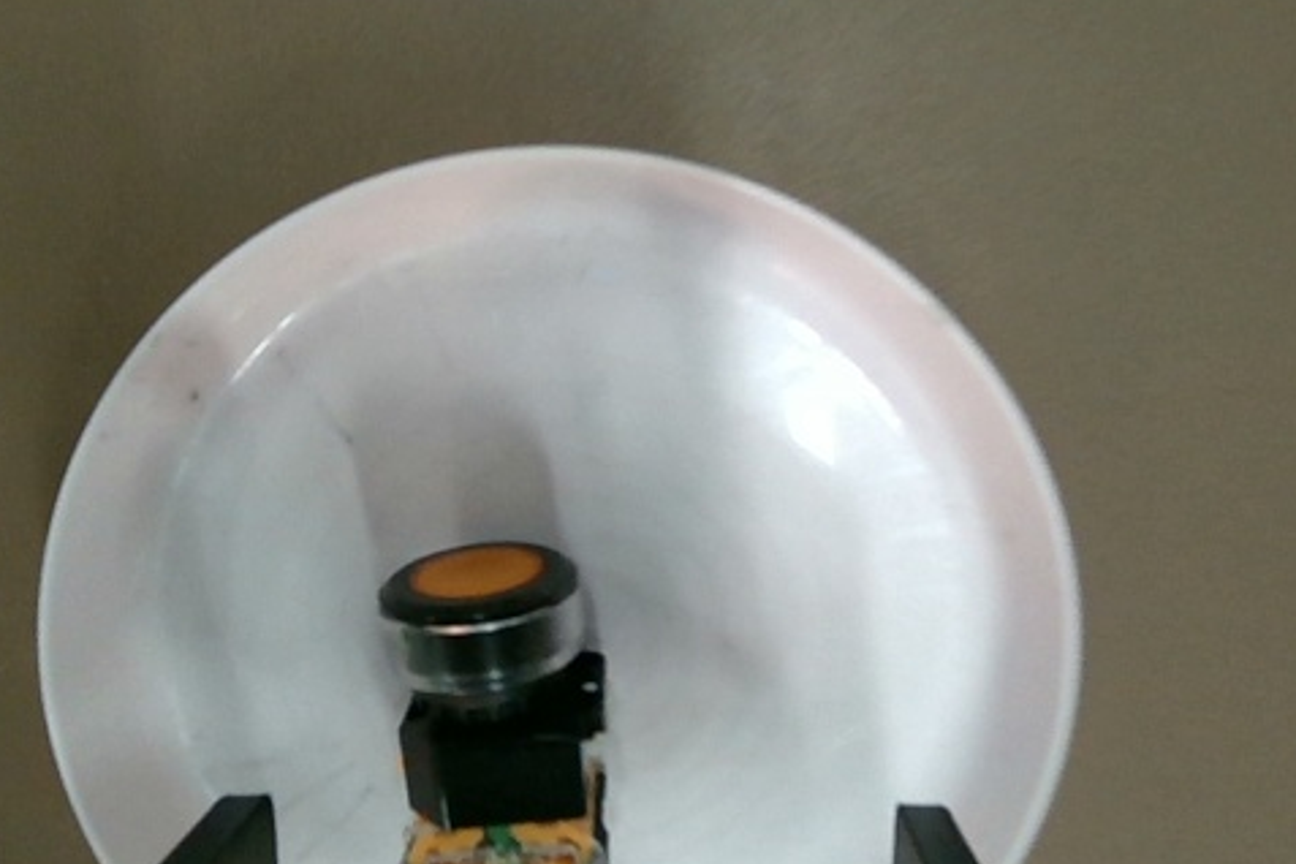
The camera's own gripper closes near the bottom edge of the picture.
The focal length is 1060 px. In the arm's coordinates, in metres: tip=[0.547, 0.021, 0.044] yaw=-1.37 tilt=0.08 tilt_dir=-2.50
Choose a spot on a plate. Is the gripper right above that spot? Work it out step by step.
Plate: pixel (876, 471)
Going straight down, the gripper lands at: (596, 787)
Error right in the picture: about 0.052 m
Error up in the picture: about 0.049 m
Picture right, in the arm's axes = (cos(yaw), sin(yaw)) = (cos(-1.37), sin(-1.37)) = (0.199, -0.980)
Picture up, in the arm's axes = (-sin(yaw), cos(yaw)) = (0.980, 0.199)
Move = error right * picture right + error up * picture up = 0.052 * (0.199, -0.980) + 0.049 * (0.980, 0.199) = (0.058, -0.041) m
New position = tip + move = (0.547, 0.021) + (0.058, -0.041) = (0.605, -0.020) m
Distance to move = sqrt(0.058^2 + (-0.041)^2) = 0.071 m
Lined up (within 0.02 m)? 0.071 >= 0.02, so no
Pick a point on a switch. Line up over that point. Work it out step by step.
Switch: pixel (490, 729)
Going straight down, the gripper lands at: (596, 787)
Error right in the picture: about -0.017 m
Error up in the picture: about 0.010 m
Picture right, in the arm's axes = (cos(yaw), sin(yaw)) = (cos(-1.37), sin(-1.37)) = (0.199, -0.980)
Picture up, in the arm's axes = (-sin(yaw), cos(yaw)) = (0.980, 0.199)
Move = error right * picture right + error up * picture up = -0.017 * (0.199, -0.980) + 0.010 * (0.980, 0.199) = (0.006, 0.019) m
New position = tip + move = (0.547, 0.021) + (0.006, 0.019) = (0.553, 0.040) m
Distance to move = sqrt(0.006^2 + 0.019^2) = 0.01992 m
Lined up already (within 0.02 m)? 0.01992 < 0.02, so yes
